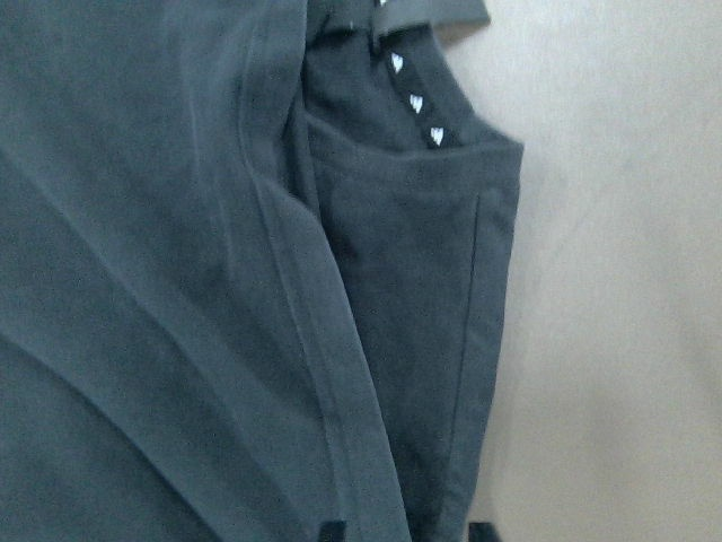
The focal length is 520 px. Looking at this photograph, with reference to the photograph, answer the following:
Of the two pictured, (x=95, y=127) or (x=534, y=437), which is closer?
(x=534, y=437)

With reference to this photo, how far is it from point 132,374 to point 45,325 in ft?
0.157

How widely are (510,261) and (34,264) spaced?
209 millimetres

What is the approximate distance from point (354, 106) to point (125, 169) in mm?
110

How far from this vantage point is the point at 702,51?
0.214 m

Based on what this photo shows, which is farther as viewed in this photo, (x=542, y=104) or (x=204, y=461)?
(x=542, y=104)

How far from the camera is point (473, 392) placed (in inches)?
7.75

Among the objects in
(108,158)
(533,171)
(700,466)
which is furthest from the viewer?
(108,158)

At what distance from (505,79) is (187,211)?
0.151 metres

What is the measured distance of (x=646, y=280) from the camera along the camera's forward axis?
198 millimetres

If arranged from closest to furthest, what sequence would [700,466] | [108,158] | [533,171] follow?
[700,466], [533,171], [108,158]

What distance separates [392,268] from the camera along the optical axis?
8.31 inches

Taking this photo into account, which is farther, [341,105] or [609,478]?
[341,105]

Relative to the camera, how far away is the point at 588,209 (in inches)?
8.19

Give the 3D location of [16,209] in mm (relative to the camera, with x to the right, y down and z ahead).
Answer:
(-164, -28, 247)

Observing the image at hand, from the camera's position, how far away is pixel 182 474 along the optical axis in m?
0.197

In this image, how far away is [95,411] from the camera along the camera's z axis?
20.7cm

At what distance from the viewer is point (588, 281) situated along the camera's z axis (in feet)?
0.662

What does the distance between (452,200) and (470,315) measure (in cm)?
4.6

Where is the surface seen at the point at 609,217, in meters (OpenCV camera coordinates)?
(0.098, -0.020, 0.206)

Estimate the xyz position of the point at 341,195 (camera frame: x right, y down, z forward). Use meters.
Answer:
(-0.009, -0.031, 0.222)

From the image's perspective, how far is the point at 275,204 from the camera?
0.701ft

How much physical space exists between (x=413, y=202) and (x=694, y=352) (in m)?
0.118
